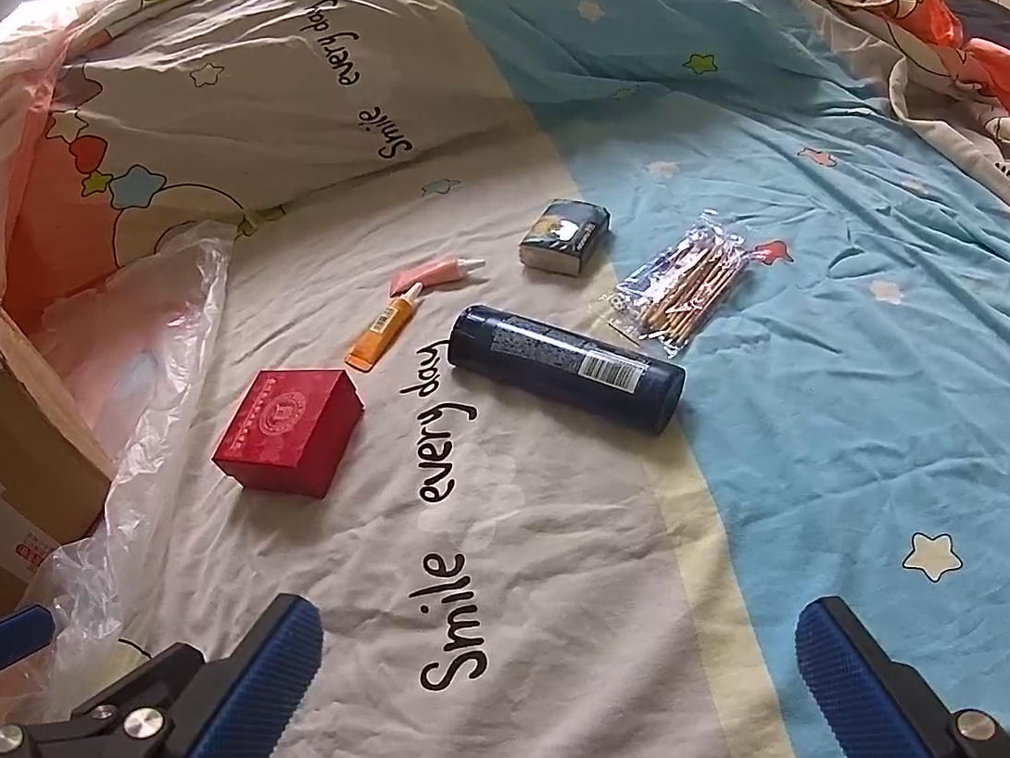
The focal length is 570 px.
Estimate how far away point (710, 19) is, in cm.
44.1
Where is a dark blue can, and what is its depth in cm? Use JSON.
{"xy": [547, 360], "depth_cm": 29.9}
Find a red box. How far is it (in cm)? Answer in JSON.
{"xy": [289, 431], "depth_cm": 28.6}
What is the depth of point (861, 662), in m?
0.085
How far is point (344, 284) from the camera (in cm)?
41.0
